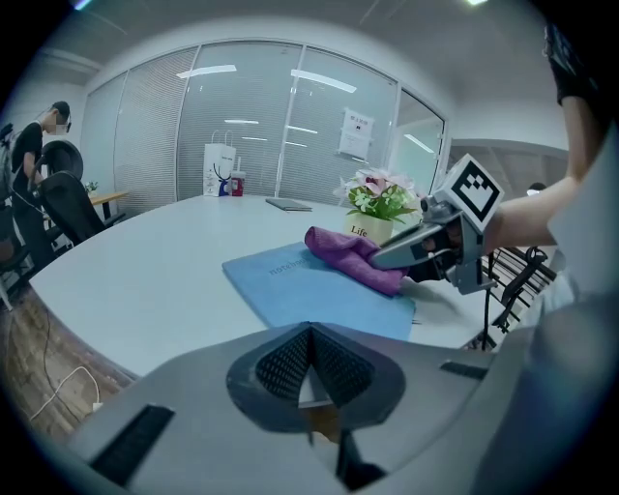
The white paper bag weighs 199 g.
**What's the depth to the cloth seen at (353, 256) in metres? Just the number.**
0.20

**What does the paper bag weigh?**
199 g

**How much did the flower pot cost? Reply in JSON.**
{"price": null, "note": "can't tell from the photo"}

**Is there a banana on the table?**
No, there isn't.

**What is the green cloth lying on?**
The cloth is purple, and it's on a blue notebook or folder.

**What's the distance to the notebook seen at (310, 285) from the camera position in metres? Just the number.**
0.17

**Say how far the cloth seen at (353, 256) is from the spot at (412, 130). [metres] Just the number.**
2.39

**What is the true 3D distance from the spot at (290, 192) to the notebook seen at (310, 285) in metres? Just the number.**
1.40

